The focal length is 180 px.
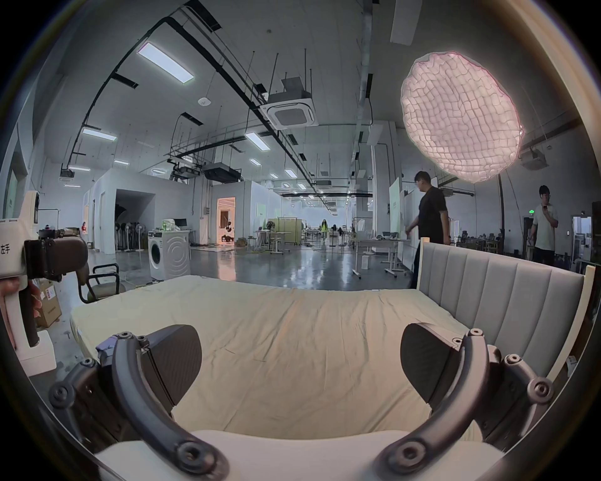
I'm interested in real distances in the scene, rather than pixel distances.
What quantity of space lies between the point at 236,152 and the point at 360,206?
233.71 inches

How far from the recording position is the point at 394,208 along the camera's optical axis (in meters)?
4.004

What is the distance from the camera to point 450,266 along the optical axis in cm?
72.0

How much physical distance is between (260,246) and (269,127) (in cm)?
422.3

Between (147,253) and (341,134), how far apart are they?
28.325 ft

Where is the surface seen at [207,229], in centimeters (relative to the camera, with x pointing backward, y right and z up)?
(-748.3, -430.8, 52.5)

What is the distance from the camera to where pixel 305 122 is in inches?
132.40

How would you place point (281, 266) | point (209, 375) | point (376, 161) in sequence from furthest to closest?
point (376, 161) > point (281, 266) > point (209, 375)

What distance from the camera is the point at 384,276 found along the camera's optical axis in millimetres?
3276

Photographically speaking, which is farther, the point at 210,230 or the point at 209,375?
the point at 210,230

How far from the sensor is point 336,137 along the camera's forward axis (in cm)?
660.5

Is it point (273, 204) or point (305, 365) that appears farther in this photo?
point (273, 204)

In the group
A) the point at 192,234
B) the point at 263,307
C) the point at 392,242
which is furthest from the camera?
the point at 192,234

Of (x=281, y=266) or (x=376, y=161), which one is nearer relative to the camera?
(x=281, y=266)

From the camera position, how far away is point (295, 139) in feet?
23.208

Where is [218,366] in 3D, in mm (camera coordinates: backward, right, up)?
(-429, -258, -395)

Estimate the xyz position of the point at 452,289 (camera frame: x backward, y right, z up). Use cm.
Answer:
(-67.9, 78.8, -25.5)

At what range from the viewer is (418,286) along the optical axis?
3.555ft

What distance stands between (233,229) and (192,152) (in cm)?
373.9

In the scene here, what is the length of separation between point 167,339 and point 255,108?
4364 mm

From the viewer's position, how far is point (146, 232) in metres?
5.424

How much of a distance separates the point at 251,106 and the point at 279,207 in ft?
16.595

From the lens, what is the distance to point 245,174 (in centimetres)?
772.5
